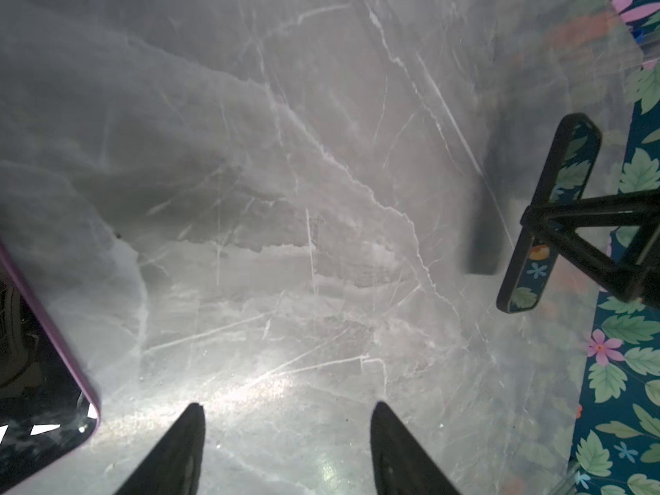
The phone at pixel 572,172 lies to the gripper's right.
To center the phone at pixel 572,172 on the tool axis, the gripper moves 23.4 cm right and 4.2 cm up.
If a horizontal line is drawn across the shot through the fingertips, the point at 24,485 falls below it.
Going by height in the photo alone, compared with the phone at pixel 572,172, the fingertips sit lower.
